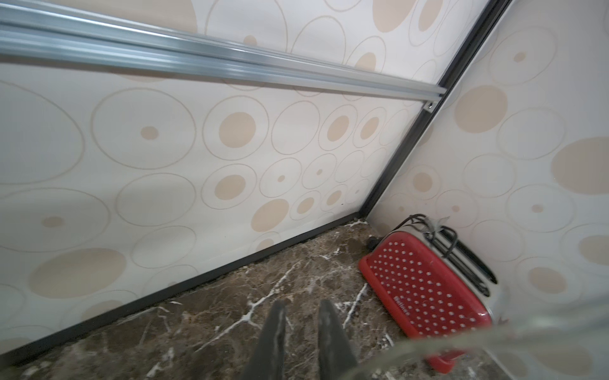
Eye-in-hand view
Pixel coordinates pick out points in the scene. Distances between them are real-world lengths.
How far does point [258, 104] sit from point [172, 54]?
Around 131 mm, point to point.
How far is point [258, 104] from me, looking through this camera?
That's 317 mm.
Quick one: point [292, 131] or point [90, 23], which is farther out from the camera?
I'd go with point [292, 131].
